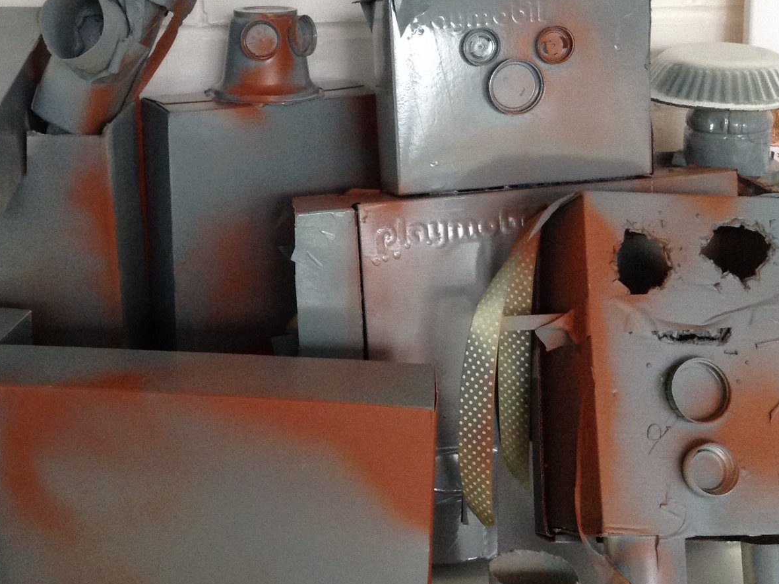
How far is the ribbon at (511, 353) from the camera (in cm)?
77.4
